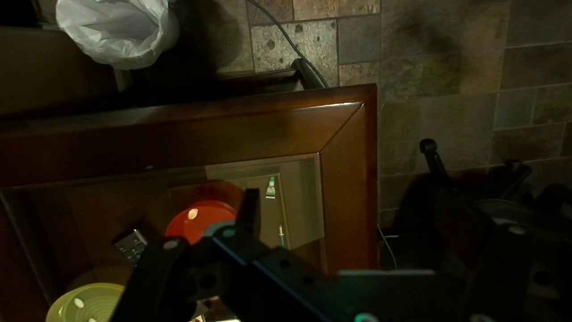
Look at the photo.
Q: How far does the point near (100,298) lie from the point of view of this shot in centimetres?
A: 54.9 cm
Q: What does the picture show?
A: A dim view from above of a wood-framed table with a glass-like top, holding a red round item and a yellow-green dish, beside a tiled floor and a white plastic bag, with dark gripper parts in front.
Q: How far apart, point to point, are the point near (100,298) and pixel (492,30) in centimetres?
A: 141.7 cm
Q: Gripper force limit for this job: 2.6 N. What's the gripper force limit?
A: The gripper force limit is 2.6 N.
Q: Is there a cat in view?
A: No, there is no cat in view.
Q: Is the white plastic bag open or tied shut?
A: The white plastic bag is open at the top.
